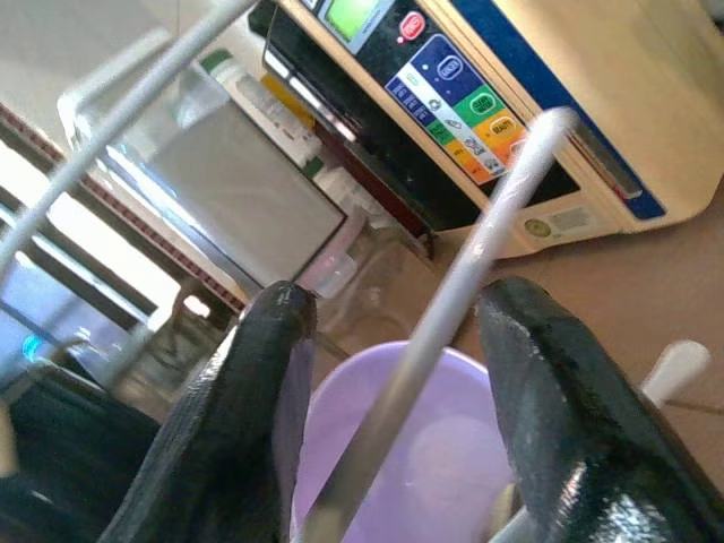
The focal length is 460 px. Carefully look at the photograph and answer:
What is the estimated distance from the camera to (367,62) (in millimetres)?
306

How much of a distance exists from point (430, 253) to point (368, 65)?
0.176 meters

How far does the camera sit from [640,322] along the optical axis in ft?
0.857

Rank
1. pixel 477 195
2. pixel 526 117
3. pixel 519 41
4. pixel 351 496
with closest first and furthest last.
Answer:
1. pixel 351 496
2. pixel 519 41
3. pixel 526 117
4. pixel 477 195

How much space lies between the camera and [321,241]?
1.235 feet

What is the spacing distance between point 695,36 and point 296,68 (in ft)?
0.897

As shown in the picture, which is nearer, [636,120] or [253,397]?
[253,397]

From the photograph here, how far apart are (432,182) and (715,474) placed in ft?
0.838

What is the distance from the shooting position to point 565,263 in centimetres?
35.1

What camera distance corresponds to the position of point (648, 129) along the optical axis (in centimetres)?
24.1

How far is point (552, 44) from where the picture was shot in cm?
22.5

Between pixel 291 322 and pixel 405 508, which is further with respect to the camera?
pixel 405 508

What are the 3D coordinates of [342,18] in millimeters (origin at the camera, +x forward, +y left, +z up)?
(293, 12, 161)

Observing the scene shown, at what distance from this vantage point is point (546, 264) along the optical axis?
1.209 ft

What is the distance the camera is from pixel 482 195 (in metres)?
0.339

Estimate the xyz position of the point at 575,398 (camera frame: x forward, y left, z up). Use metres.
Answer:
(0.061, -0.029, -0.018)

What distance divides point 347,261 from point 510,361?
0.279 m

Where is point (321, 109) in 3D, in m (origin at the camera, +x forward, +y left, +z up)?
(0.397, 0.034, 0.138)

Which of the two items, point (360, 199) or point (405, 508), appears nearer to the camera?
point (405, 508)

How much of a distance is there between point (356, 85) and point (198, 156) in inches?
5.27

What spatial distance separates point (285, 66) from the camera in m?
0.379

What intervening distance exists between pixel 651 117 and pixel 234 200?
28.1 cm

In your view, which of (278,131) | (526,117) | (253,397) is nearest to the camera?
(253,397)
